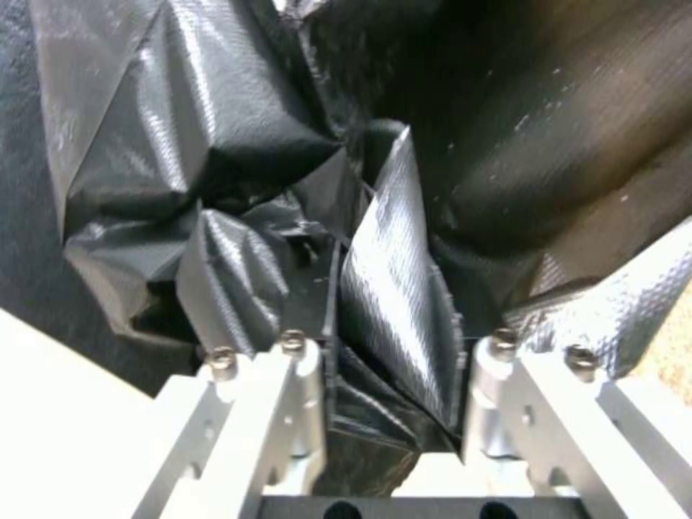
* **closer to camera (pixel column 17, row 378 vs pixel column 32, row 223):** Pixel column 32, row 223
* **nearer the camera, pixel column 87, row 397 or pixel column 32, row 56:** Pixel column 32, row 56
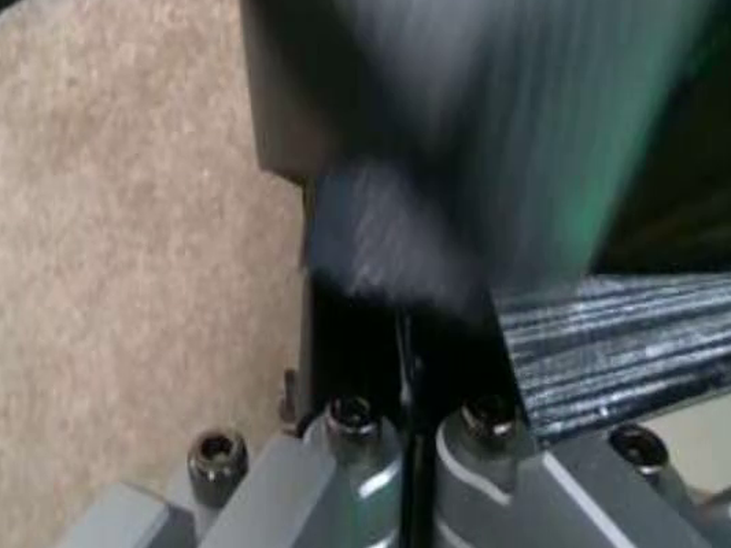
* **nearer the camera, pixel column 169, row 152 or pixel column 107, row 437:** Pixel column 107, row 437
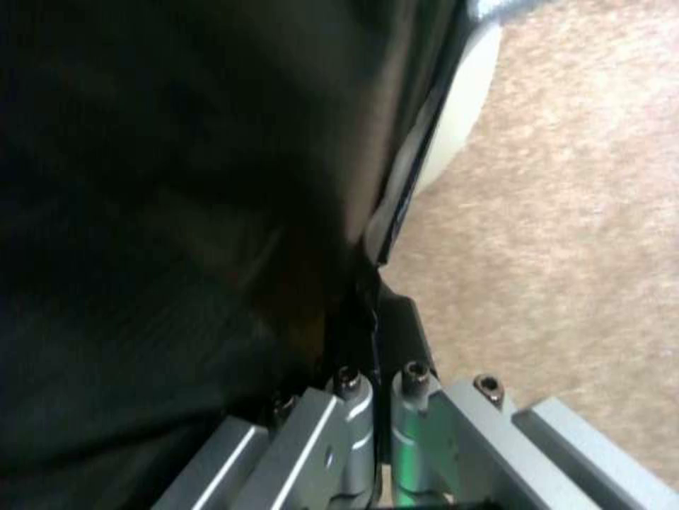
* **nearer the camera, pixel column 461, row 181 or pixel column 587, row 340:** Pixel column 587, row 340
